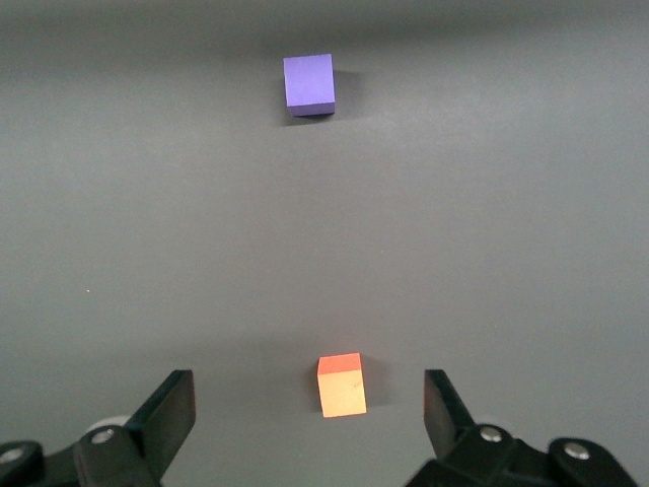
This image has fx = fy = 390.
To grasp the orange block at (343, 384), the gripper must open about 63 mm.
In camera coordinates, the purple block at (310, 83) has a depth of 498 mm.
